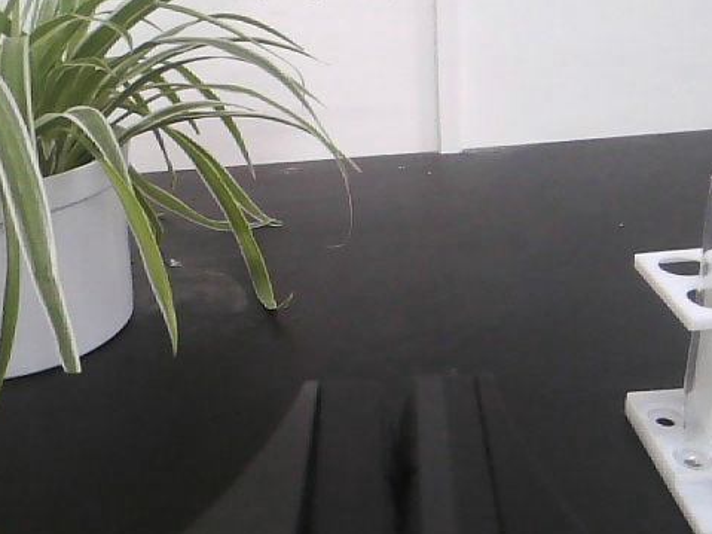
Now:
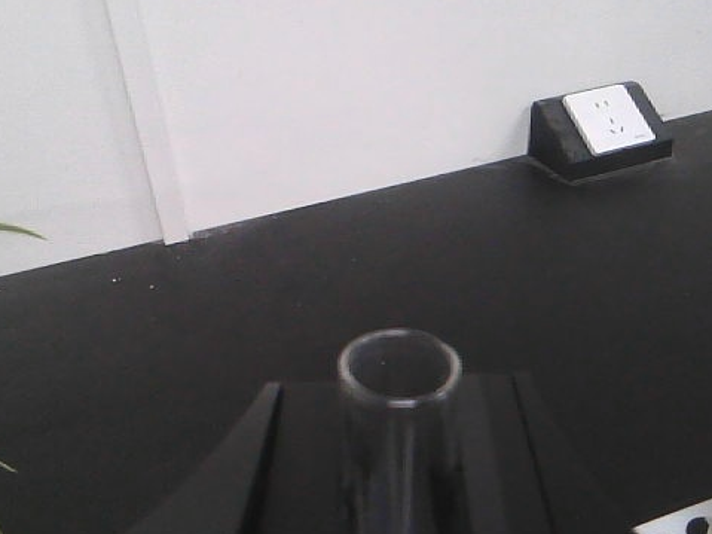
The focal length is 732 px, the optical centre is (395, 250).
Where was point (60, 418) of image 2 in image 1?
[359, 229]
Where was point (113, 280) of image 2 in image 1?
[398, 167]
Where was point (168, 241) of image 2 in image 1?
[444, 151]
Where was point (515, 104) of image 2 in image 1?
out of view
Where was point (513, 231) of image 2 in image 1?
out of view
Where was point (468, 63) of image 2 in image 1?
out of view
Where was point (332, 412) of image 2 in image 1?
on the gripper
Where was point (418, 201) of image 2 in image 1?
[672, 144]
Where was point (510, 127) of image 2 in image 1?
out of view
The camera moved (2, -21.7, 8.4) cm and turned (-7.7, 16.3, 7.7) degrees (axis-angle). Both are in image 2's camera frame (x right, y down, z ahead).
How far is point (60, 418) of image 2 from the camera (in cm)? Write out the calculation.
Same point in image 1: (359, 229)
Lens distortion: small
Without the rotation = (359, 229) rotated by (7.7, -16.3, -7.7) degrees = (130, 145)
Parallax in y = 145 - 418 = -273 px
Pixels from centre = 145 - 250 = -105 px
Depth = (focal length * move down - pixels from centre * move ahead) / parallax = (732 * (-21.7) - (-105) * 8.4) / (-273) = (-15884.4 - (-882)) / (-273) = -15002.4 / (-273) = 55.0 cm
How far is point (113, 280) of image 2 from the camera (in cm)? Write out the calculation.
Same point in image 1: (398, 167)
Lens distortion: small
Without the rotation = (398, 167) rotated by (7.7, -16.3, -7.7) degrees = (163, 74)
Parallax in y = 74 - 280 = -206 px
Pixels from centre = 74 - 250 = -176 px
Depth = (focal length * move down - pixels from centre * move ahead) / parallax = (732 * (-21.7) - (-176) * 8.4) / (-206) = (-15884.4 - (-1478.4)) / (-206) = -14406 / (-206) = 69.9 cm
